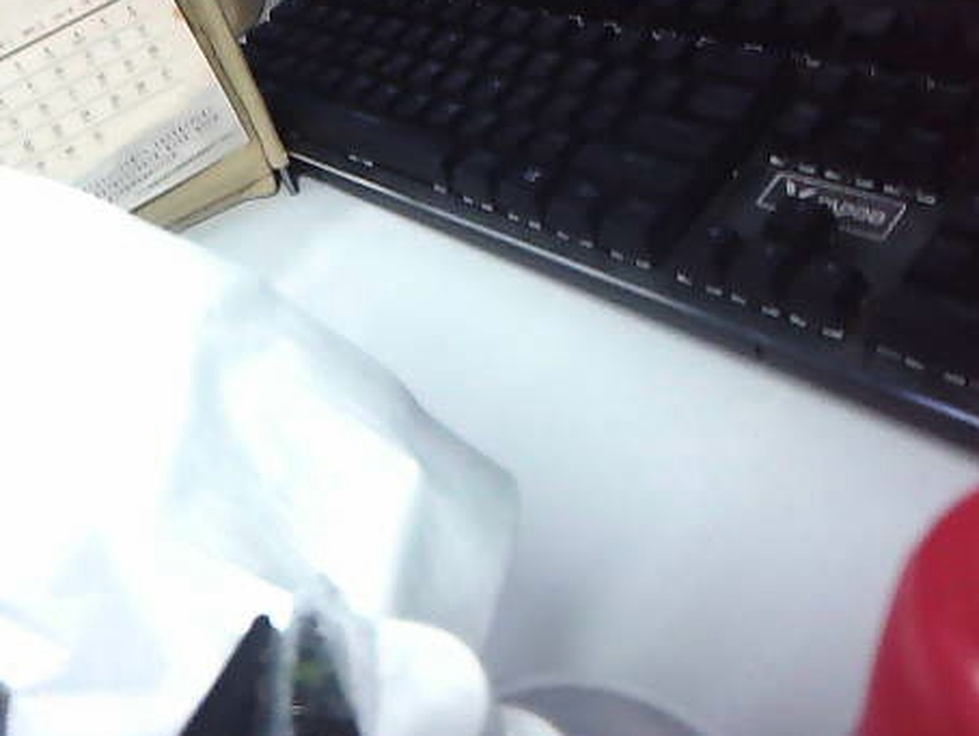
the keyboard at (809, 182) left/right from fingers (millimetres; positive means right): 145
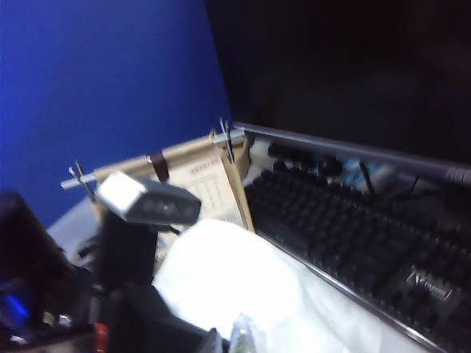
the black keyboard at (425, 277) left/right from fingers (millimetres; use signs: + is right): 179
